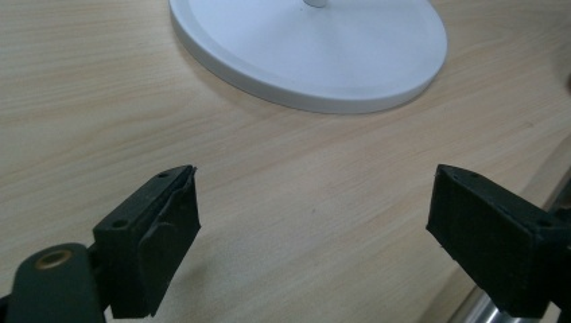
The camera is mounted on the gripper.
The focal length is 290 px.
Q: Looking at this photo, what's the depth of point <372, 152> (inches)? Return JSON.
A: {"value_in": 6.5}
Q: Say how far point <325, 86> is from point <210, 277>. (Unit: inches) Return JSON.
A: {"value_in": 4.7}
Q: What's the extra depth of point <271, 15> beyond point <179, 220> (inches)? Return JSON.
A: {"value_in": 4.6}
